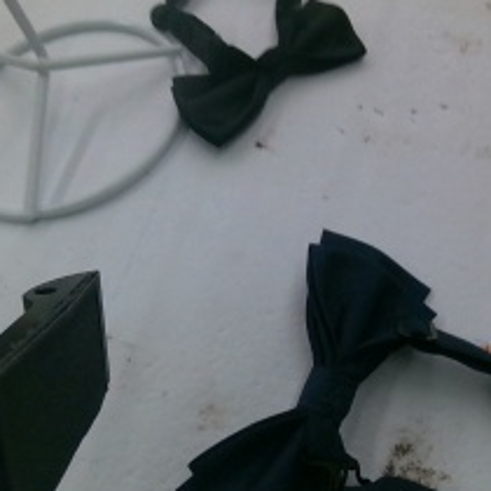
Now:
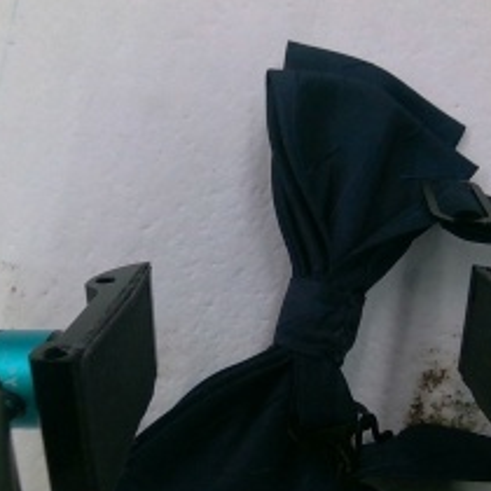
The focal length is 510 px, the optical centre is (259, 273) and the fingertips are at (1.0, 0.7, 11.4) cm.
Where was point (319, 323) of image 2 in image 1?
[327, 393]
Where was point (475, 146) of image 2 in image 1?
[437, 302]
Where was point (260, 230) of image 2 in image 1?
[295, 340]
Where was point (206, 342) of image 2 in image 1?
[252, 408]
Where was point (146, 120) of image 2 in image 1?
[230, 265]
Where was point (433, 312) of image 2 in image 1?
[405, 404]
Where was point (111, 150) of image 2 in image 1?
[206, 280]
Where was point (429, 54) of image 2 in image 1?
[410, 244]
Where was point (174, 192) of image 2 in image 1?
[242, 311]
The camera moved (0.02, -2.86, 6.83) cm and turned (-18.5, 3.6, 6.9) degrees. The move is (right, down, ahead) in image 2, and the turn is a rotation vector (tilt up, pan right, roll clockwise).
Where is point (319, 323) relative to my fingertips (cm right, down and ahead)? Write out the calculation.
In image 1: (327, 393)
Lens distortion: small
With the camera's turn undone = (327, 393) rotated by (18.5, -3.6, -6.9) degrees = (297, 219)
Parallax in y = 219 - 323 = -104 px
Pixels from centre = 219 - 273 = -54 px
Depth = (focal length · move down - pixels from centre · move ahead) / parallax = (510 · (-2.86) - (-54) · 6.83) / (-104) = (-1458.6 - (-368.82)) / (-104) = -1089.78 / (-104) = 10.5 cm
Right of the camera = (x - centre x) · depth / focal length = (319 - 259) · 10.5 / 510 = 1.2 cm
Down from the camera = (y - centre y) · depth / focal length = (323 - 273) · 10.5 / 510 = 1.0 cm
From the fingertips = (right, down, depth) - fingertips = (1.2, 1.0, 10.5) - (1.0, 0.7, 11.4) = (0.2, 0.3, -0.9) cm
Between the fingers? yes
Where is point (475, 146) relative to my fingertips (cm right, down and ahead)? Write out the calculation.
In image 1: (437, 302)
Lens distortion: small
With the camera's turn undone = (437, 302) rotated by (18.5, -3.6, -6.9) degrees = (400, 115)
Parallax in x = 400 - 475 = -75 px
Pixels from centre = 400 - 259 = 141 px
Depth = (focal length · move right - pixels from centre · move ahead) / parallax = (510 · 0.02 - 141 · 6.83) / (-75) = (10.2 - 963.03) / (-75) = -952.83 / (-75) = 12.7 cm
Right of the camera = (x - centre x) · depth / focal length = (475 - 259) · 12.7 / 510 = 5.4 cm
Down from the camera = (y - centre y) · depth / focal length = (146 - 273) · 12.7 / 510 = -3.2 cm
From the fingertips = (right, down, depth) - fingertips = (5.4, -3.2, 12.7) - (1.0, 0.7, 11.4) = (4.4, -3.9, 1.3) cm
Between the fingers? no
